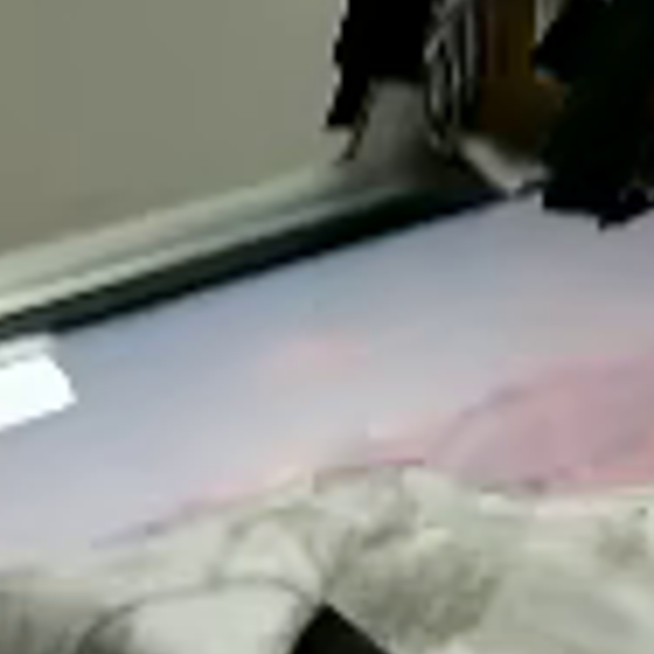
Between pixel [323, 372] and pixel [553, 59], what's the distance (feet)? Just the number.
1.0

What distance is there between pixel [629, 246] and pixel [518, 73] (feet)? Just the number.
0.5

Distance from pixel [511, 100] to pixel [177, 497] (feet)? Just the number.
1.5

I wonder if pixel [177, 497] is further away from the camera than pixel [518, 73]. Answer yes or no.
No

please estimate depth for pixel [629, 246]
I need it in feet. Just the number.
4.4

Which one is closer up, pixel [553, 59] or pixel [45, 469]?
pixel [45, 469]

